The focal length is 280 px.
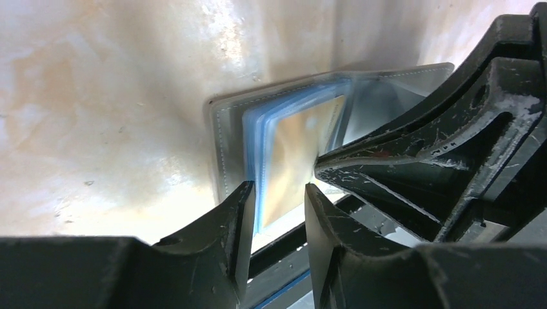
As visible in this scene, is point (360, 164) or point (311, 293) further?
point (311, 293)

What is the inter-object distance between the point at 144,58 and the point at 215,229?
6.7cm

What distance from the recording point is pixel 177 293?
0.160 ft

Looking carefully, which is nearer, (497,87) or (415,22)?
(497,87)

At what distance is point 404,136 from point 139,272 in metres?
0.124

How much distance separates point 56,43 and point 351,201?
257 mm

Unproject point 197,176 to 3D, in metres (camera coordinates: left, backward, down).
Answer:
(0.043, -0.147, 0.011)

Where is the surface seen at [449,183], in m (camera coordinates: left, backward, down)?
(-0.080, -0.129, 0.014)

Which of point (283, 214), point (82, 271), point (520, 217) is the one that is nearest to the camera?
point (82, 271)

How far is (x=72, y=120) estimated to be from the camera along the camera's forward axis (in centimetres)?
10.0

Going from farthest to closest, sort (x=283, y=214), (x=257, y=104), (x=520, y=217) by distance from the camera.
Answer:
(x=283, y=214) → (x=257, y=104) → (x=520, y=217)

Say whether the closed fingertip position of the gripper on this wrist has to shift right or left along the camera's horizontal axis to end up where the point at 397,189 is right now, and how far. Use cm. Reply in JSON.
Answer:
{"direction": "right", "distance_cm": 6.3}

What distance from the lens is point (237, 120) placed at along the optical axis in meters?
0.139

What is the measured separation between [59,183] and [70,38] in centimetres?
5.8

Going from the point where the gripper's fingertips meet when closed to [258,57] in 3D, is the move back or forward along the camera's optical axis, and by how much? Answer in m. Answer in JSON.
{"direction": "back", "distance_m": 0.024}

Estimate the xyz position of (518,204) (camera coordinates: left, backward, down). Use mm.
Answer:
(-93, -107, 19)

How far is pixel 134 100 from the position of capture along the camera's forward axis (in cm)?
10.7

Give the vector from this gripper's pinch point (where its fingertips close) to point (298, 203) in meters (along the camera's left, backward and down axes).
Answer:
(-0.015, -0.056, 0.016)

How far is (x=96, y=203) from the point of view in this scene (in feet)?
0.410

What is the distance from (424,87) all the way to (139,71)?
169 millimetres

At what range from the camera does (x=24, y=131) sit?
3.71 inches

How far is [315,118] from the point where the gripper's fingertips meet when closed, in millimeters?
47

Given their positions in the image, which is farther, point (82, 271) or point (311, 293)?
point (311, 293)

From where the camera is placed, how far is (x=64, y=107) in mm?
96

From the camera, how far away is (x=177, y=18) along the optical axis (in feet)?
0.324

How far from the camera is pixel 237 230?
9.2cm

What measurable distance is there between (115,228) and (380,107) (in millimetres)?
167
